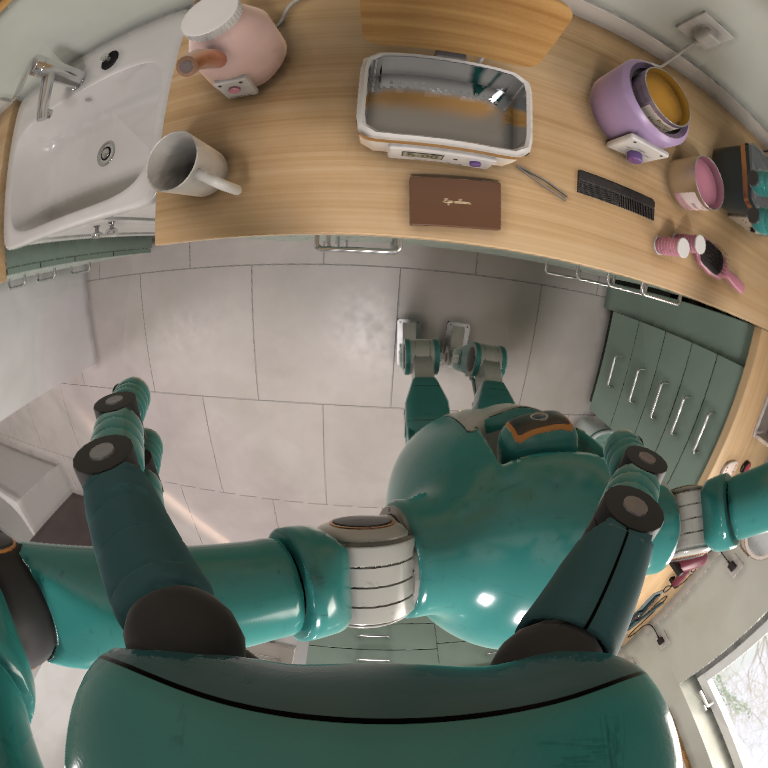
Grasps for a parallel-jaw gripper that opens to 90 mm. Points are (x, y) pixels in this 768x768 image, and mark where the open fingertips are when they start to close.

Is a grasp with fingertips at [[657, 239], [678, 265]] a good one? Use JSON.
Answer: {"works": true}

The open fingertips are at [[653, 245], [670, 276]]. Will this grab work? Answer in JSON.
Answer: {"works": false, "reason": "misses"}

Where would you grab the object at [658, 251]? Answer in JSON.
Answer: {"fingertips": [[670, 231], [671, 261]]}

